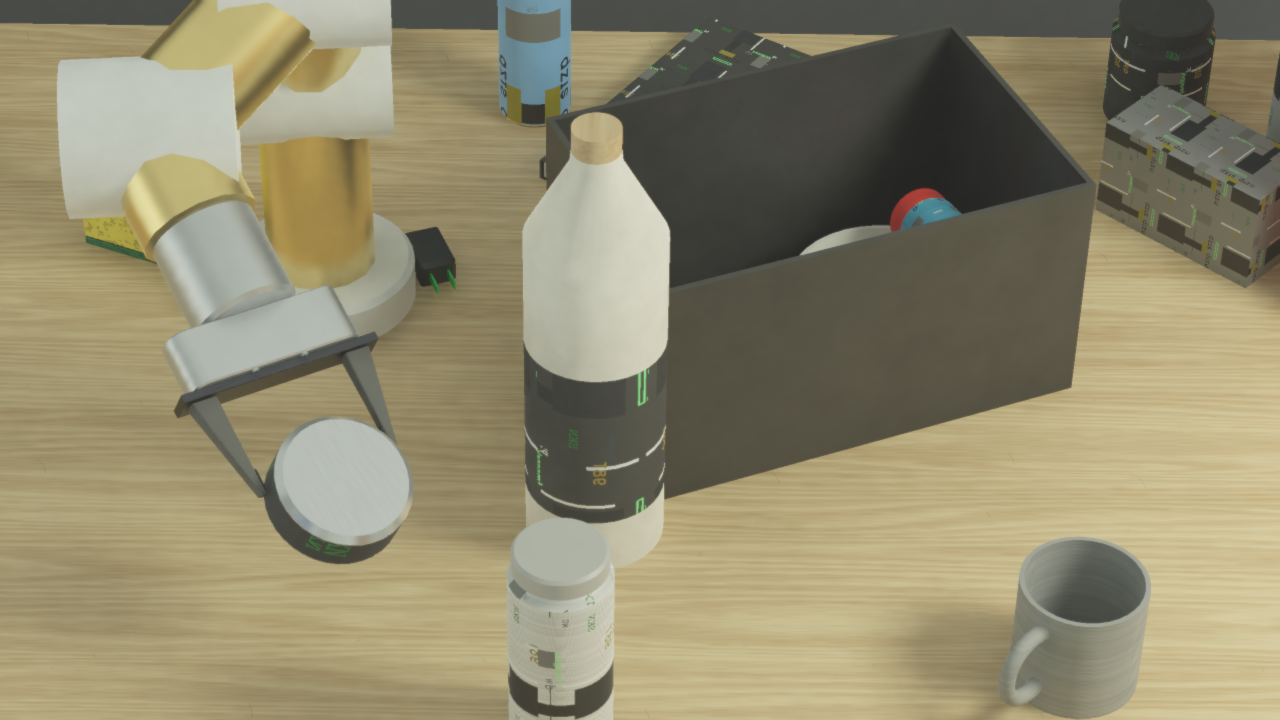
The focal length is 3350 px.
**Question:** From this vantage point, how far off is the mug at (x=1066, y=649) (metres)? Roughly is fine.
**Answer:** 2.0

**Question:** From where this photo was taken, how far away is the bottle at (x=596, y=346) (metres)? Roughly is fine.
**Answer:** 2.0

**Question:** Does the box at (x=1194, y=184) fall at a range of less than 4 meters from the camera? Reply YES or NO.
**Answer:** YES

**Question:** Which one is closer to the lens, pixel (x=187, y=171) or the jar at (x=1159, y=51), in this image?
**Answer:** pixel (x=187, y=171)

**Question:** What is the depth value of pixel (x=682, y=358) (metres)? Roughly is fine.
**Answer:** 2.1

